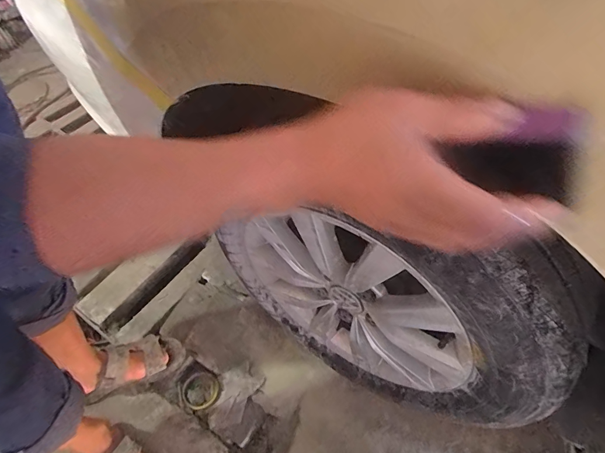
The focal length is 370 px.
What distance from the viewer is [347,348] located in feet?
2.522

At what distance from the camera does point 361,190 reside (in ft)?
0.686

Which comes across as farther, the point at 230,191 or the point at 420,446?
the point at 420,446

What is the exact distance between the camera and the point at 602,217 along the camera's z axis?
229 millimetres

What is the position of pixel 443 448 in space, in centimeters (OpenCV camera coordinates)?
(28.2, 44.5, 74.5)

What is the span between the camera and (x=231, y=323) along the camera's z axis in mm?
987

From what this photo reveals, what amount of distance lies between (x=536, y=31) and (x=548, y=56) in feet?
0.045

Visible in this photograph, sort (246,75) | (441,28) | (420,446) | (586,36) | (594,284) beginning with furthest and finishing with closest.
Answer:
1. (420,446)
2. (594,284)
3. (246,75)
4. (441,28)
5. (586,36)

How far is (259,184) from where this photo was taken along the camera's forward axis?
0.750 feet

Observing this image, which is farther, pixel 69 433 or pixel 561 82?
pixel 69 433

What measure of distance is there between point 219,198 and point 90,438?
75.8 centimetres

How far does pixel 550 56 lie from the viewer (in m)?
0.189

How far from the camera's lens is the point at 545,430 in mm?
716

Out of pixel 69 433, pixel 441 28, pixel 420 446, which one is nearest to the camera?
pixel 441 28

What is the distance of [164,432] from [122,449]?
0.354ft

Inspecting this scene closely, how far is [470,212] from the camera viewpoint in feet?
0.631

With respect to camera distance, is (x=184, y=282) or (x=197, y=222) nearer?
(x=197, y=222)

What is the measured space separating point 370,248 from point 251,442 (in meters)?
0.612

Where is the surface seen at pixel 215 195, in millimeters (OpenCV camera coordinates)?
(-54, -19, 231)

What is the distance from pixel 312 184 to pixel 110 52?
418 mm

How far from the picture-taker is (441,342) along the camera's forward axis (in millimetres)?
509

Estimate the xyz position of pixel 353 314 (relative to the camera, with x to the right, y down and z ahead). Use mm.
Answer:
(88, 154, 651)

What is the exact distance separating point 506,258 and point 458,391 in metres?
0.311
